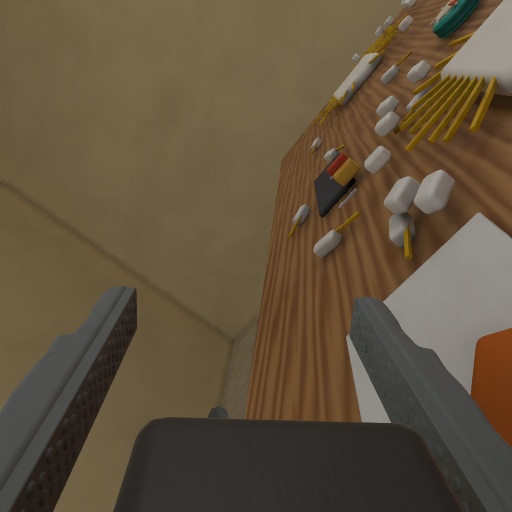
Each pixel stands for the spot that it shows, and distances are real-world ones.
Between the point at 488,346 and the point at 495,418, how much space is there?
2.9cm

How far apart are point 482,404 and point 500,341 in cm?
2.4

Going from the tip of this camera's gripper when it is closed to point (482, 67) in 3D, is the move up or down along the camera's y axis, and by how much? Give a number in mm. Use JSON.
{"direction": "up", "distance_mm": 173}

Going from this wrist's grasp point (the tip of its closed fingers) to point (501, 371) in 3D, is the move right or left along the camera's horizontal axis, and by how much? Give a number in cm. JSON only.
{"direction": "right", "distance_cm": 8.6}

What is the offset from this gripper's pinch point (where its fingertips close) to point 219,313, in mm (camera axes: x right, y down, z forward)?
(-264, 401, 3086)

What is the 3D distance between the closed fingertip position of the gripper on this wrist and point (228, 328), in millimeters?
3180

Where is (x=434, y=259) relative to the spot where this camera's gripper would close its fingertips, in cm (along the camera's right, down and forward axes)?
(11.6, -1.9, 11.2)

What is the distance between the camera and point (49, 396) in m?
0.099

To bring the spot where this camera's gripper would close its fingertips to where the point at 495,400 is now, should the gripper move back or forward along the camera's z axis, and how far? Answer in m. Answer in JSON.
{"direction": "back", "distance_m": 0.024}

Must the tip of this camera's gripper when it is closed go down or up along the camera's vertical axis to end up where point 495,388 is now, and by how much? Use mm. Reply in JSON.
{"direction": "down", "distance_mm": 23}

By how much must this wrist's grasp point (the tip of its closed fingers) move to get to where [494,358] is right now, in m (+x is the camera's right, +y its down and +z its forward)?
(0.087, 0.015, -0.013)

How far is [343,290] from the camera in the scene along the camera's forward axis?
1.239ft

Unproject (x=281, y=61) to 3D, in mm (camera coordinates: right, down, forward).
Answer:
(147, -1121, 2553)

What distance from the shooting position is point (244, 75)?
259.9 cm

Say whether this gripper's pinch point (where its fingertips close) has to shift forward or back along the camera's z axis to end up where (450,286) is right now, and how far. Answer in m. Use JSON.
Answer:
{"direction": "forward", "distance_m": 0.080}

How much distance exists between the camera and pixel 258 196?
2880mm

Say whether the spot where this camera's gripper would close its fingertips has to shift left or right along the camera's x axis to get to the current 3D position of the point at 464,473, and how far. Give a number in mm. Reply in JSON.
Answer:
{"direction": "right", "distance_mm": 44}

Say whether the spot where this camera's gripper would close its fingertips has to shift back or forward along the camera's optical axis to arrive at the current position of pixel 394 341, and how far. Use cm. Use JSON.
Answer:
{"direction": "back", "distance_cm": 3.3}

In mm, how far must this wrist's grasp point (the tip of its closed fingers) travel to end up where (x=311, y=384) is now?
175
